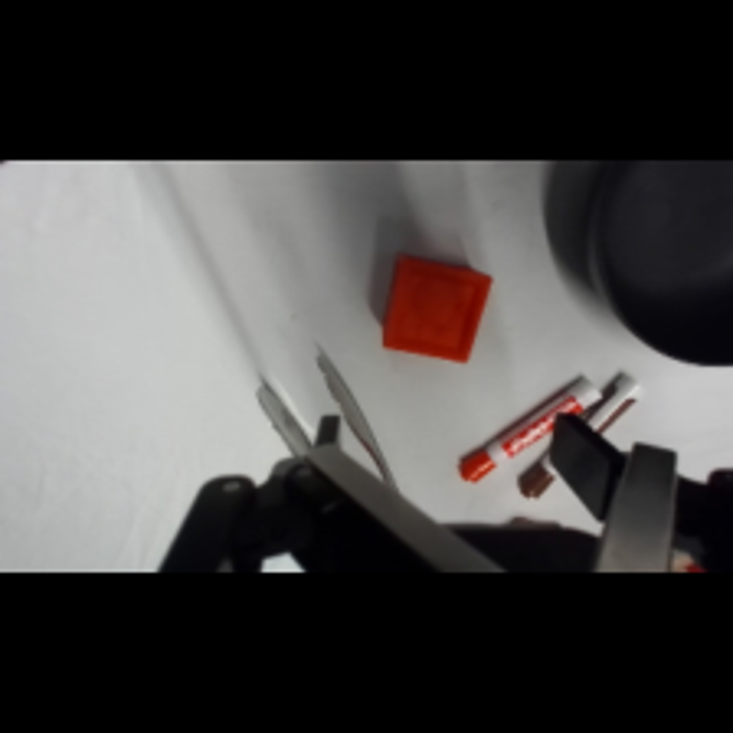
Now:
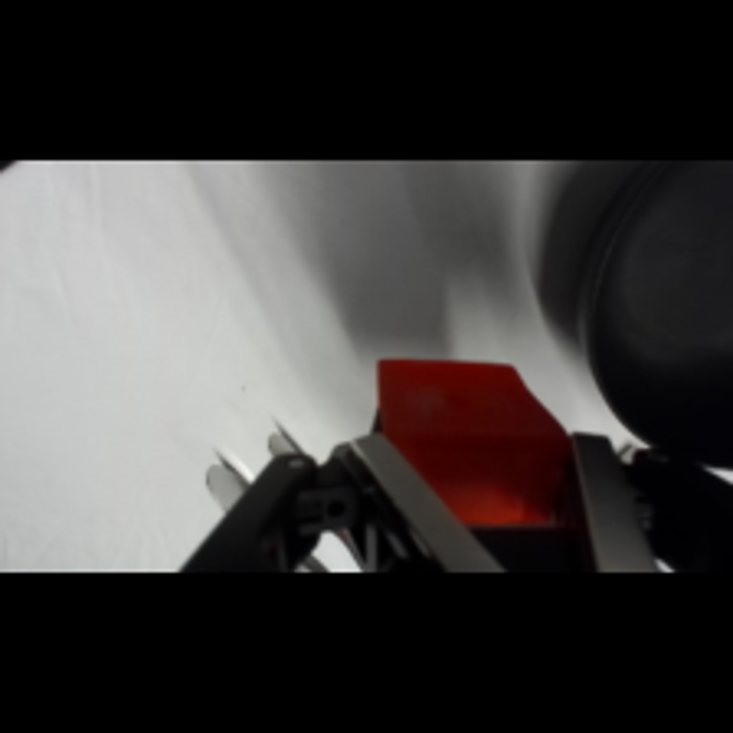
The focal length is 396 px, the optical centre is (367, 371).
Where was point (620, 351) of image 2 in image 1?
[619, 282]
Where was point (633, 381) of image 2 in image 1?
[630, 305]
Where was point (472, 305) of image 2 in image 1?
[499, 245]
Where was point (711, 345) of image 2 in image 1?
[689, 284]
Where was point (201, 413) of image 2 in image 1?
[254, 340]
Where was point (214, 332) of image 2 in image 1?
[276, 262]
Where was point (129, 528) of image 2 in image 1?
[169, 458]
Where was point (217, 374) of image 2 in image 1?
[274, 302]
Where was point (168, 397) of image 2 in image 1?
[226, 324]
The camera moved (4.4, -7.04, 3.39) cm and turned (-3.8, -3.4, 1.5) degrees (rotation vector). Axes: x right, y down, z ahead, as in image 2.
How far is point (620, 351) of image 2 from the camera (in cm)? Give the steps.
Match in image 1: (619, 282)
Lens distortion: small
Corrected for the turn = (619, 282) rotated by (3.8, 3.4, -1.5) degrees = (656, 242)
Shift in y = 242 - 351 = -109 px
Pixels from centre = 242 - 371 = -129 px
Depth = (focal length · move down - pixels from centre · move ahead) / shift = (396 · (-7.04) - (-129) · 3.39) / (-109) = (-2787.84 - (-437.31)) / (-109) = -2350.53 / (-109) = 21.6 cm
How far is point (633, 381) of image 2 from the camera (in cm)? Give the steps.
Match in image 1: (630, 305)
Lens distortion: small
Corrected for the turn = (630, 305) rotated by (3.8, 3.4, -1.5) degrees = (667, 267)
Shift in y = 267 - 381 = -114 px
Pixels from centre = 267 - 371 = -104 px
Depth = (focal length · move down - pixels from centre · move ahead) / shift = (396 · (-7.04) - (-104) · 3.39) / (-114) = (-2787.84 - (-352.56)) / (-114) = -2435.28 / (-114) = 21.4 cm
